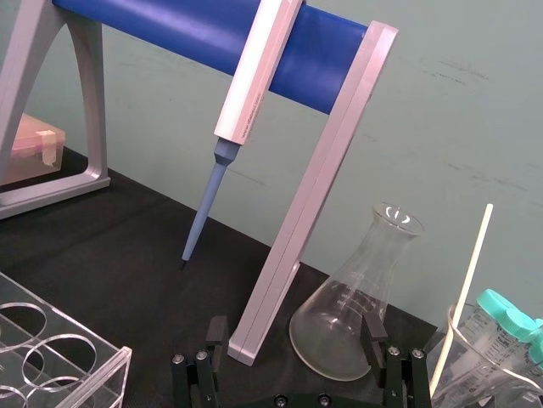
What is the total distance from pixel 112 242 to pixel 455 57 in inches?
22.48

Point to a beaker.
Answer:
(485, 359)

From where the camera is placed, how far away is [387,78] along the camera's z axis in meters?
0.577

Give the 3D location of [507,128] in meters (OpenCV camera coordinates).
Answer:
(0.380, -0.132, 0.540)

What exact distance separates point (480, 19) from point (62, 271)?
2.132ft

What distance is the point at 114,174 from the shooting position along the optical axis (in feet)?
1.596

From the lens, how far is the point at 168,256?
370mm

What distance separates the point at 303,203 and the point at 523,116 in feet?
1.604

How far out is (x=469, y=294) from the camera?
636 millimetres

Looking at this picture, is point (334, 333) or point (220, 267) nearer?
point (334, 333)

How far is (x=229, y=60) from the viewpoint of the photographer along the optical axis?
10.21 inches

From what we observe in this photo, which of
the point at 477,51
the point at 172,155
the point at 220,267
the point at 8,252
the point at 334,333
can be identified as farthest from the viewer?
the point at 172,155

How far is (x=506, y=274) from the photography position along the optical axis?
610mm

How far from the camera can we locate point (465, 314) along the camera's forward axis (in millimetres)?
291

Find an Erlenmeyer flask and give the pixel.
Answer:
(355,314)

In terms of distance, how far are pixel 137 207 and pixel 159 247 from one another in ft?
0.281

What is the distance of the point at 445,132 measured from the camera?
572 mm

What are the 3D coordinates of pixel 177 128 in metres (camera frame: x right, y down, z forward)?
(-0.218, -0.181, 0.749)

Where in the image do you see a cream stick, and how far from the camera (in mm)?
(467,283), 284 mm

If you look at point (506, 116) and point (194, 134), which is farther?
point (194, 134)
